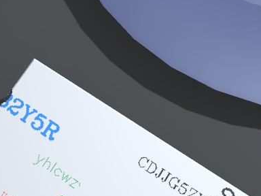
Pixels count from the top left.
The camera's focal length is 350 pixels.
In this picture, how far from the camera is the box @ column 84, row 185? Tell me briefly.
0.139 m.
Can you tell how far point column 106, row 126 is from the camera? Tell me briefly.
Somewhere near 0.144 m.
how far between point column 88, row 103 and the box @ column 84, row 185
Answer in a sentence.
It comes to 0.033 m.
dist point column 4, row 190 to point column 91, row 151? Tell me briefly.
Around 0.038 m, point to point.
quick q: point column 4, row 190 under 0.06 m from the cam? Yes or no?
No.
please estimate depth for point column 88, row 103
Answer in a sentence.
It's 0.145 m away.
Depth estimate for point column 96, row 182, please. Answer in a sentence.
It's about 0.139 m away.
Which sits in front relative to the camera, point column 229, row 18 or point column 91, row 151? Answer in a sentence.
Pretty sure it's point column 91, row 151.
